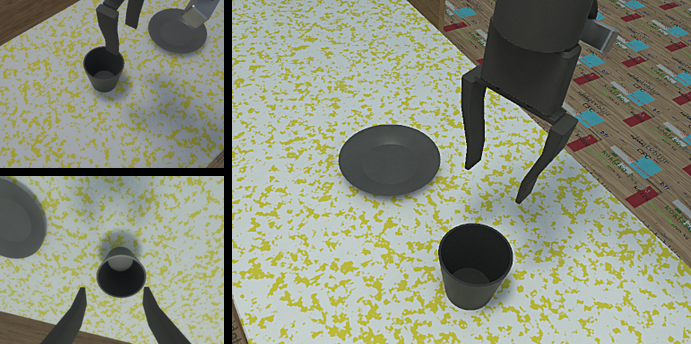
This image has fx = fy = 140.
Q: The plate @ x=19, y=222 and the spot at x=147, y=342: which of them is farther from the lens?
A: spot at x=147, y=342
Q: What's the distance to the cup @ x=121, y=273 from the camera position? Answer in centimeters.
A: 32.0
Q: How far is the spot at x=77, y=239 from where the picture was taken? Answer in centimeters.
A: 30.5
